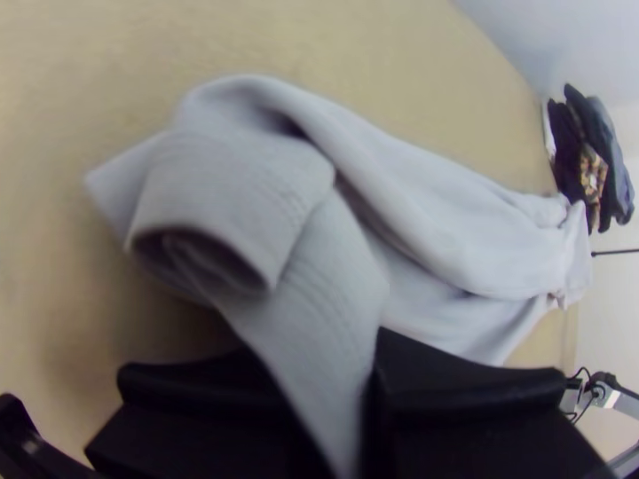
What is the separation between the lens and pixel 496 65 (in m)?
0.34

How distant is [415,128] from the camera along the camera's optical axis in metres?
0.19

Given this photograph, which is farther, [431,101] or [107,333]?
[431,101]

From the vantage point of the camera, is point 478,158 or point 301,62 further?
point 478,158

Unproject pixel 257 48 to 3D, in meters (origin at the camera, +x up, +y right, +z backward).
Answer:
(0.093, -0.031, -0.126)

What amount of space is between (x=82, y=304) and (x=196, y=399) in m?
0.07

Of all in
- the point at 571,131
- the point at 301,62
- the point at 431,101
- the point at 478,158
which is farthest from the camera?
the point at 571,131

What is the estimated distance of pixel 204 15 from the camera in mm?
110

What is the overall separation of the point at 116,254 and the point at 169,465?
0.08 meters

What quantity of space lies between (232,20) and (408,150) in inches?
4.57

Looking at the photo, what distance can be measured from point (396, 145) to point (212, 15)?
117 millimetres

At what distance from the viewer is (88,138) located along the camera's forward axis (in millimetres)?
83

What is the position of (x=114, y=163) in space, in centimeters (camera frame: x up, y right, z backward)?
(2.6, -7.1, -8.7)

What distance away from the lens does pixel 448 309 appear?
165 millimetres

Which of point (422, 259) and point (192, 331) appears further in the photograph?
point (422, 259)

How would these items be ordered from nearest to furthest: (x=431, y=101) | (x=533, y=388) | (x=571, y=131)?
1. (x=533, y=388)
2. (x=431, y=101)
3. (x=571, y=131)

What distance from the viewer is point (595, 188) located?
453 mm

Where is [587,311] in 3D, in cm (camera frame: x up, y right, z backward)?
(-33.9, 125.9, -99.9)

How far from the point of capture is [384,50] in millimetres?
182

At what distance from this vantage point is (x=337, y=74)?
6.05 inches

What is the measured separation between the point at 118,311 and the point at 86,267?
0.02 meters

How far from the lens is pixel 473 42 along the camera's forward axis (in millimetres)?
302
